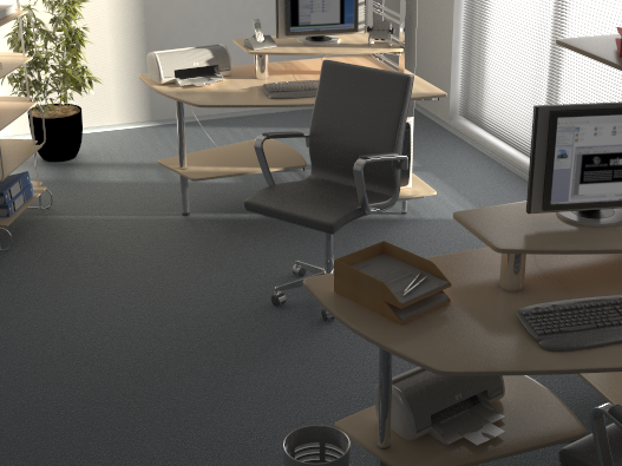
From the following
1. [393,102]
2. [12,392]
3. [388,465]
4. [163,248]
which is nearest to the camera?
[388,465]

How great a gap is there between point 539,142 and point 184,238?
2.68 m

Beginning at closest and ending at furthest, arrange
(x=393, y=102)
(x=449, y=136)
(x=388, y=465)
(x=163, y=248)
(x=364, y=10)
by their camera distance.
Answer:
(x=388, y=465)
(x=393, y=102)
(x=163, y=248)
(x=364, y=10)
(x=449, y=136)

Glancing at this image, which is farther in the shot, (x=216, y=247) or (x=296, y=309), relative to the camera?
(x=216, y=247)

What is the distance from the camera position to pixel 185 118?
7.51m

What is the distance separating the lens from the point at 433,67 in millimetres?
7456

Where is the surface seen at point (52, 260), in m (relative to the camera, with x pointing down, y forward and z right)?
(0.14, 5.40, -1.31)

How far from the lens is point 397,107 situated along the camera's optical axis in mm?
4716

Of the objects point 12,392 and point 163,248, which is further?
point 163,248

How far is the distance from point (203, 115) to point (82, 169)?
123cm

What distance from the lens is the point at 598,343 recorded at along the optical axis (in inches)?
121

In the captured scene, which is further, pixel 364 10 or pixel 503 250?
pixel 364 10

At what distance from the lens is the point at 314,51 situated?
576 centimetres

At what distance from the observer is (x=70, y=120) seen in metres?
6.63

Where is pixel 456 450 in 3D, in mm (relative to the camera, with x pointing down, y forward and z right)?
(700, 3376, 469)

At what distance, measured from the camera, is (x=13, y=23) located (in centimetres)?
689

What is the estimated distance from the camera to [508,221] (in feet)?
11.6

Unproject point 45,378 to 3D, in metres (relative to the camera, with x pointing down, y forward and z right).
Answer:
(0.59, 4.36, -1.08)

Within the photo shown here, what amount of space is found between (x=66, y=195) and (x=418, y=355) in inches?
145

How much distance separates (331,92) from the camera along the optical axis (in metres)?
4.92

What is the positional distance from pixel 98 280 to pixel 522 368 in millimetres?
2762

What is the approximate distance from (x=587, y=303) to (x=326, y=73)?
6.83 ft

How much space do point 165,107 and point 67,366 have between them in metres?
3.33
